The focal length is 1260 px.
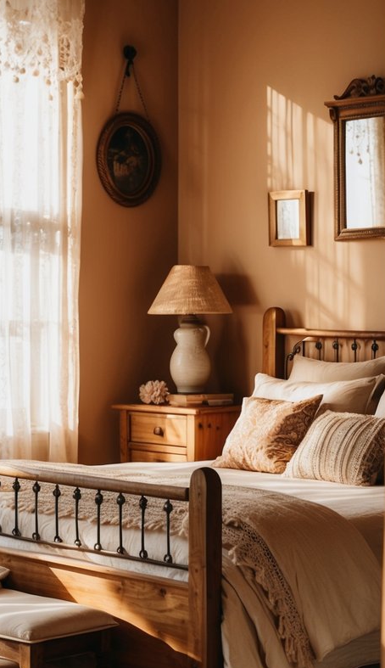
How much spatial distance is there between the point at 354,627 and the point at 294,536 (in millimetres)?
318

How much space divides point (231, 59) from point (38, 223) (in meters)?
1.36

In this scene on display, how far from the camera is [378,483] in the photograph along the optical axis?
476cm

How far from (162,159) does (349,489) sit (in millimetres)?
2615

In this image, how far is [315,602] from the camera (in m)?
3.62

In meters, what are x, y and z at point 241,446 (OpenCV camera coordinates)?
(0.20, 0.46, 5.19)

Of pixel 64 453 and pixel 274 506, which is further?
pixel 64 453

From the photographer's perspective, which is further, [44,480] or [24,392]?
[24,392]

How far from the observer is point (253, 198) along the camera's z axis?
628cm

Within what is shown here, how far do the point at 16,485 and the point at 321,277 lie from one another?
89.1 inches

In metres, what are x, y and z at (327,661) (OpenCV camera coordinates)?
(0.40, 0.97, 3.72)

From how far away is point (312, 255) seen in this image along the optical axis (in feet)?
19.6

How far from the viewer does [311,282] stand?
235 inches

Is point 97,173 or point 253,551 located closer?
point 253,551

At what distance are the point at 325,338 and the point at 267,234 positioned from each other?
0.68 metres

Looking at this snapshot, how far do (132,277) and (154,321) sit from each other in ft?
0.92

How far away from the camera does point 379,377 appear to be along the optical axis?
204 inches

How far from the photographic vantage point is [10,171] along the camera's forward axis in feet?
18.9

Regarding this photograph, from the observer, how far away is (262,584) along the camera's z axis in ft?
11.7

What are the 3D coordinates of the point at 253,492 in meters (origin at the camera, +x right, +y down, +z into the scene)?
(0.19, 0.51, 4.02)

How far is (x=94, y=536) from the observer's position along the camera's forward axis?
156 inches
